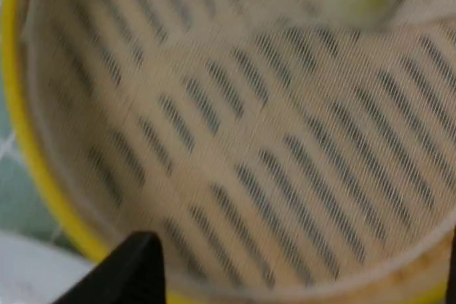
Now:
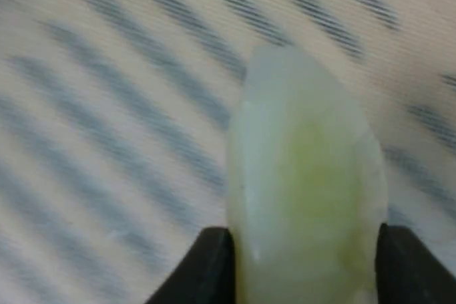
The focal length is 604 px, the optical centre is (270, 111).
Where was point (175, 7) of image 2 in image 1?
out of view
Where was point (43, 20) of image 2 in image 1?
out of view
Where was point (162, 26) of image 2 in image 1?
out of view
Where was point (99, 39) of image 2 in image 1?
out of view
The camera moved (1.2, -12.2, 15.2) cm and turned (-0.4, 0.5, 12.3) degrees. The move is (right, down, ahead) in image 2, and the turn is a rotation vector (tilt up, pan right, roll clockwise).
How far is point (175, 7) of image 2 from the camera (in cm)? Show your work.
Same point in image 1: out of view, so can't triangulate
Depth by eye ≈ 19.9 cm
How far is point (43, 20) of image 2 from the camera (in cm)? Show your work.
Same point in image 1: out of view, so can't triangulate
Depth by eye ≈ 19.7 cm
